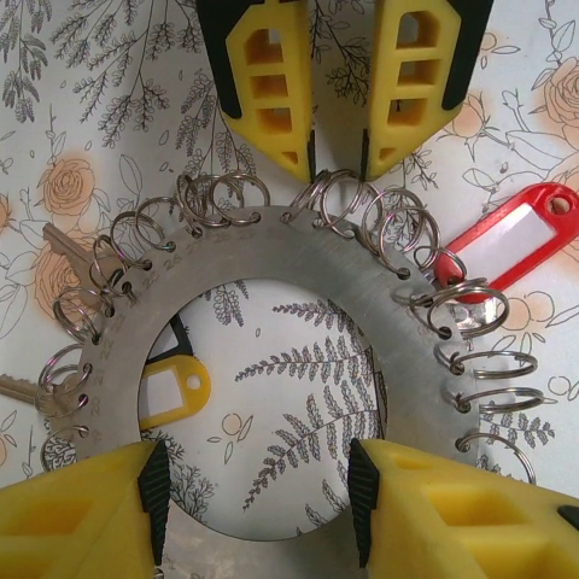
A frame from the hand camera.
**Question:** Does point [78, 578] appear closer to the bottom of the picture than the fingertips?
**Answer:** yes

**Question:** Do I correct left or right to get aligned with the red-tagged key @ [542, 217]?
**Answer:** right

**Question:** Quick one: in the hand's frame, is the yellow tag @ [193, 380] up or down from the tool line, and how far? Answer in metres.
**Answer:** down 0.032 metres

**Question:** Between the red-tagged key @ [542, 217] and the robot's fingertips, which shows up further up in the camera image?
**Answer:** the red-tagged key @ [542, 217]

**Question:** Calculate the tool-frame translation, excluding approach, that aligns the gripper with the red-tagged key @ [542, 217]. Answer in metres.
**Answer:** right 0.091 metres and up 0.028 metres

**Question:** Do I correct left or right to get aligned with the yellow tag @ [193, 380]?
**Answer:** left

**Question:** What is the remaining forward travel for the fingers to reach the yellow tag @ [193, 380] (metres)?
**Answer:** approximately 0.070 metres

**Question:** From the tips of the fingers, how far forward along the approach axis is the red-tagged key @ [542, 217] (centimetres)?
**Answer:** approximately 7.5 centimetres

